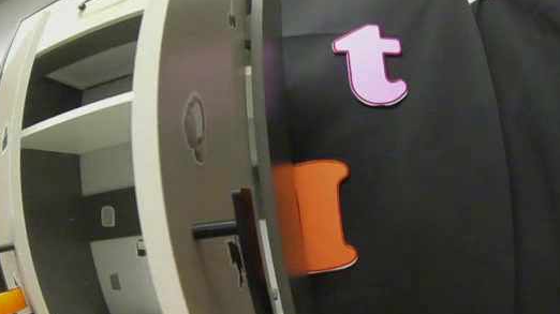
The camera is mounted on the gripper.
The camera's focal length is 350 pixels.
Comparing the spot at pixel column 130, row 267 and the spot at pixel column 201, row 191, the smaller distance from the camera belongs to the spot at pixel column 201, row 191.
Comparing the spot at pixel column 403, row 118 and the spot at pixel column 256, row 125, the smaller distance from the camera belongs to the spot at pixel column 256, row 125.
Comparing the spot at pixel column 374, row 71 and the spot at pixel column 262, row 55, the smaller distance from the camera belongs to the spot at pixel column 262, row 55.
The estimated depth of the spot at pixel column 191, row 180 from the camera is 81 mm.
